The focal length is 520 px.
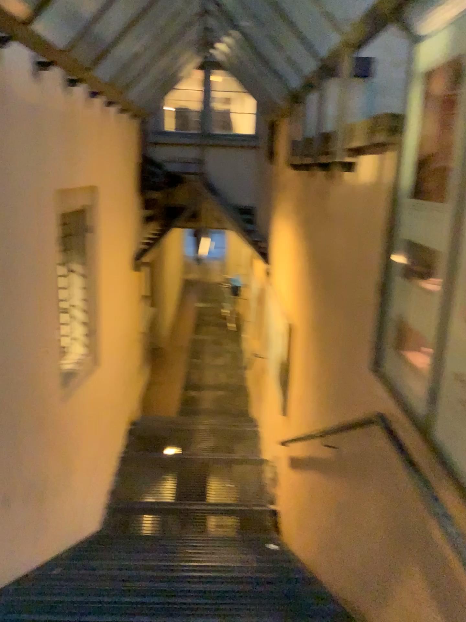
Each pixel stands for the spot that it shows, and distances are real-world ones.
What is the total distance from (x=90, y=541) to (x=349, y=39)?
146 inches

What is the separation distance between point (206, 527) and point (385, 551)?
2.95m

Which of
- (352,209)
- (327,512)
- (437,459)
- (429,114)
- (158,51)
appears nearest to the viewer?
(437,459)

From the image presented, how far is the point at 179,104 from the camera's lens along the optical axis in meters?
4.30

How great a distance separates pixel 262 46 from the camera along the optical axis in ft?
11.8

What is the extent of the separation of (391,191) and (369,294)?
1.46ft

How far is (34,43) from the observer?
2.82 metres

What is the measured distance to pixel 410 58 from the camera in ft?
5.94

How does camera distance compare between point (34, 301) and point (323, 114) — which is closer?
point (34, 301)

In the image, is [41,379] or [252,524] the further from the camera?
[252,524]

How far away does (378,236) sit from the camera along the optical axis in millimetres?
2094

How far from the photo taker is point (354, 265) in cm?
236

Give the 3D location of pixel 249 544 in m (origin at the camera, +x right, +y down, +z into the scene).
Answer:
(0.14, 1.84, 3.97)

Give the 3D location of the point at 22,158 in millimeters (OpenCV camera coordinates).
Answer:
(-1243, -864, 3055)

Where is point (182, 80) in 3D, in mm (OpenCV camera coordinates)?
(-409, -1829, 4223)

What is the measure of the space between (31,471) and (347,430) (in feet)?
7.13

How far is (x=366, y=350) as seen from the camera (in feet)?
7.37

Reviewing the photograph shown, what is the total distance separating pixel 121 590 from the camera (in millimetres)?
2600

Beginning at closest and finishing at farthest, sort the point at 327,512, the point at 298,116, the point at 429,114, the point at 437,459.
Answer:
1. the point at 437,459
2. the point at 429,114
3. the point at 327,512
4. the point at 298,116

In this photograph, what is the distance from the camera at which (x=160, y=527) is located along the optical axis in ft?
14.5

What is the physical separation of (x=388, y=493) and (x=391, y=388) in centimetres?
38

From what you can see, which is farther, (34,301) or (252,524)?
(252,524)

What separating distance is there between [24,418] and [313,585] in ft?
6.47
